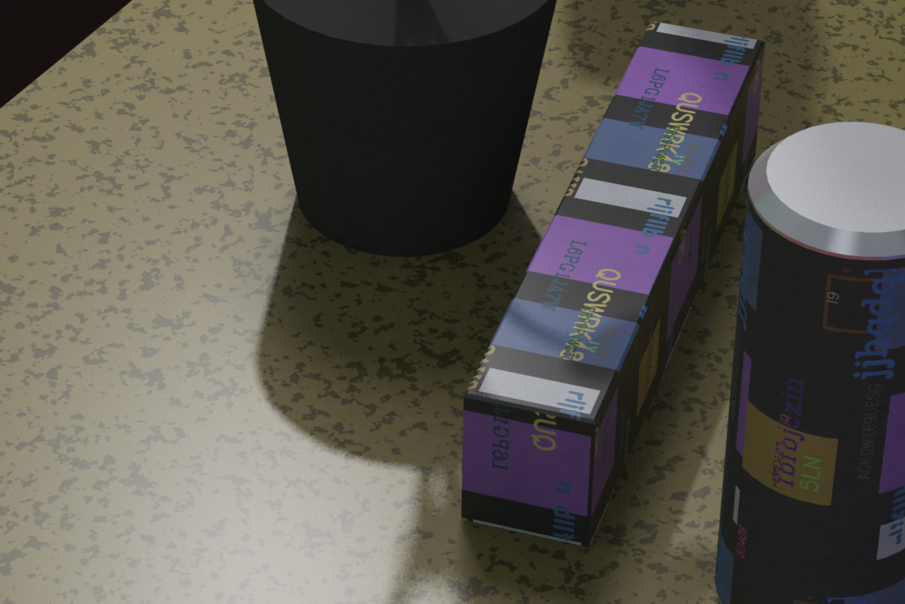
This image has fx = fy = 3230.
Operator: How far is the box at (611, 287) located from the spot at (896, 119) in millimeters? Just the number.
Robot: 181
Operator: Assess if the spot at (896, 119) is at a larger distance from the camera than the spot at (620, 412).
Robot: Yes.
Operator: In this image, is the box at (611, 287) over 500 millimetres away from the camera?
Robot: Yes.
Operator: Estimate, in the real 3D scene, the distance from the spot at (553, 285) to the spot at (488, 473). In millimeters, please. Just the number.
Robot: 58
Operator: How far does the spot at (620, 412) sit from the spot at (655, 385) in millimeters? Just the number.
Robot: 47
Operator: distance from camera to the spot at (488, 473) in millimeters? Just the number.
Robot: 848
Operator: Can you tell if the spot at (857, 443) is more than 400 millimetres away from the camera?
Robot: Yes.
